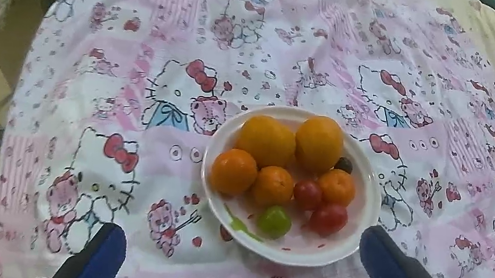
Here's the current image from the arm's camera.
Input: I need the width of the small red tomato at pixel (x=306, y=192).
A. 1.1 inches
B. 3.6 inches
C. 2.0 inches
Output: A
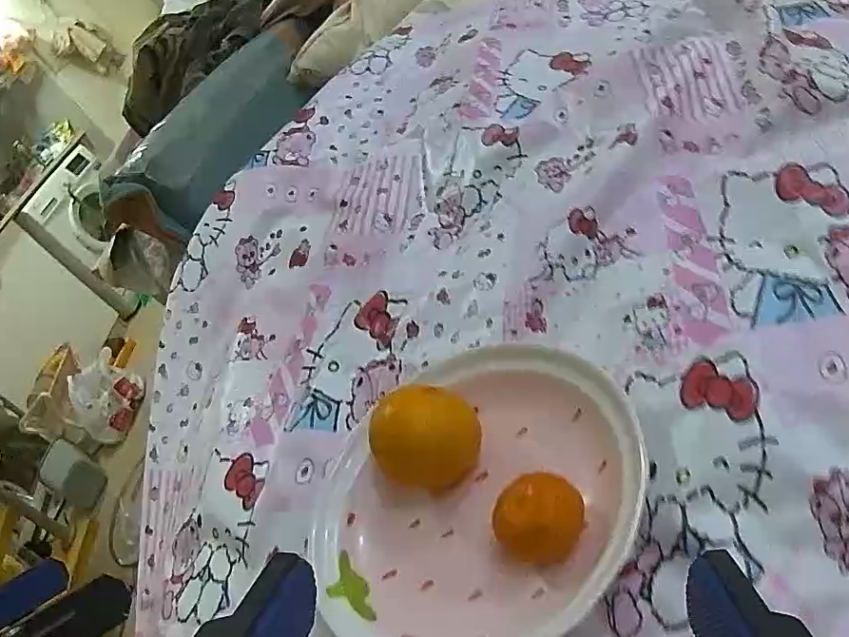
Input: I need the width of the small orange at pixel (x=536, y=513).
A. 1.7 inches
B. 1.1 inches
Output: A
